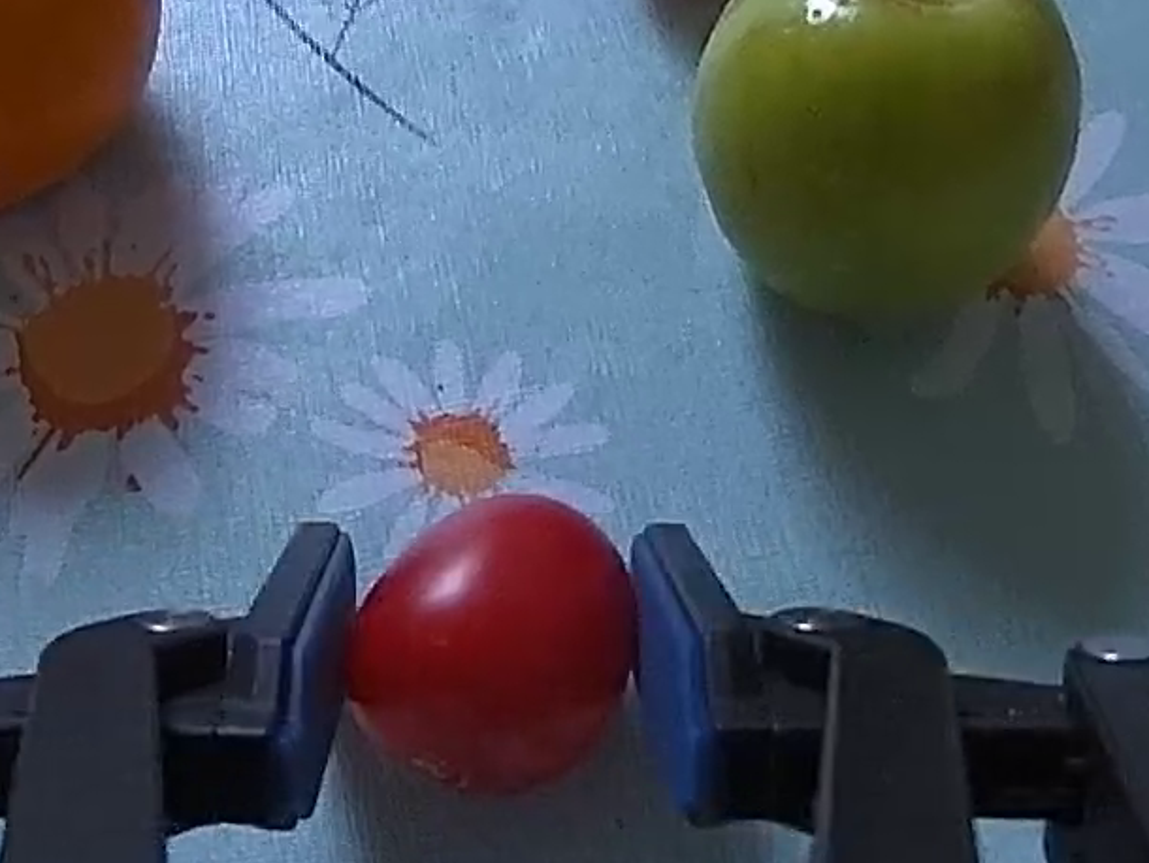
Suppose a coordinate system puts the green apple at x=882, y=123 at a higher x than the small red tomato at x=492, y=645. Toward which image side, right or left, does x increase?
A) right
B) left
A)
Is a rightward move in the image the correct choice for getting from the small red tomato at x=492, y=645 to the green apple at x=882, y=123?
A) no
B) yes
B)
